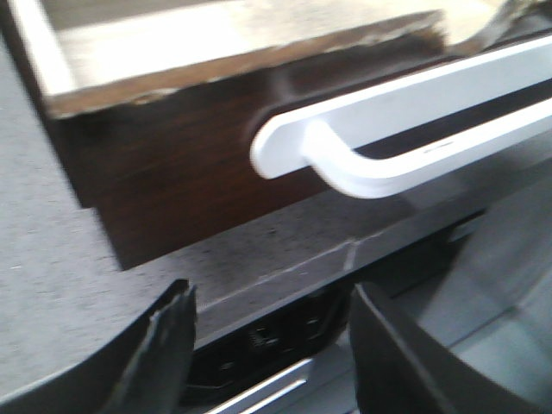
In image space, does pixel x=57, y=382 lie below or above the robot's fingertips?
below
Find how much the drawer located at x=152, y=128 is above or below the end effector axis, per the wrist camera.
1.8 inches up
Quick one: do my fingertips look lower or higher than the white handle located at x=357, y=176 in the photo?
lower
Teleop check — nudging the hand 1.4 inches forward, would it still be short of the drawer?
no
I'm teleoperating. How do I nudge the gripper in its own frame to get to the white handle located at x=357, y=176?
1.1 inches right / 1.1 inches up / 1.2 inches forward
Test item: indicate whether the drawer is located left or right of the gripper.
left
